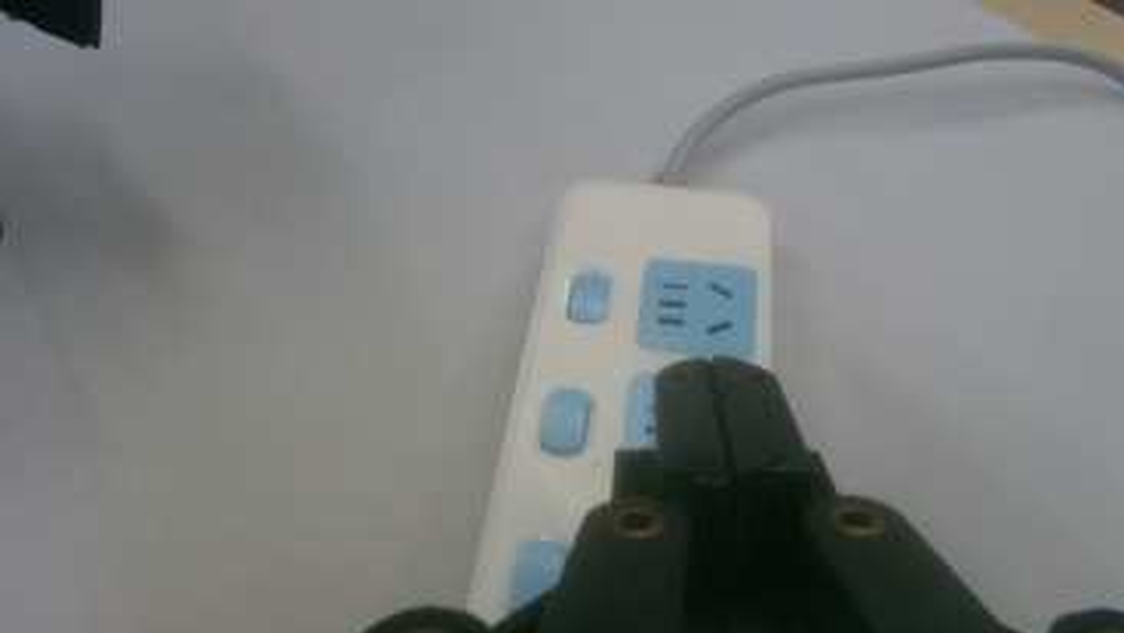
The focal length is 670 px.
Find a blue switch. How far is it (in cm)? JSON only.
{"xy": [566, 410], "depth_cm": 17.5}
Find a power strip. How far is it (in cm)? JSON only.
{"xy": [658, 287], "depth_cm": 19.9}
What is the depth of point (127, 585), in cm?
17.8
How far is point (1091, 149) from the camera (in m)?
0.28
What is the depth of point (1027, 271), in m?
0.25
